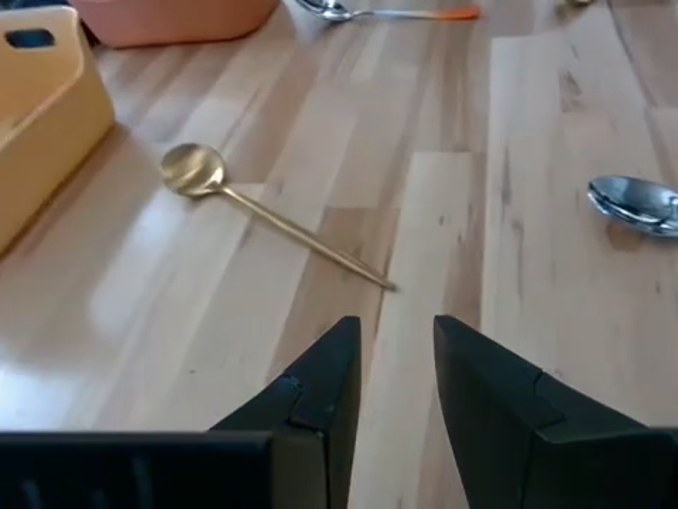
For the gold spoon located at 274,222, what's the left/right correction for the gripper? A rough figure will do.
left: 0.06 meters
How far is the gold spoon located at 274,222 beyond where the jaws currently end, along the gripper axis? A rough figure will do.
0.16 meters
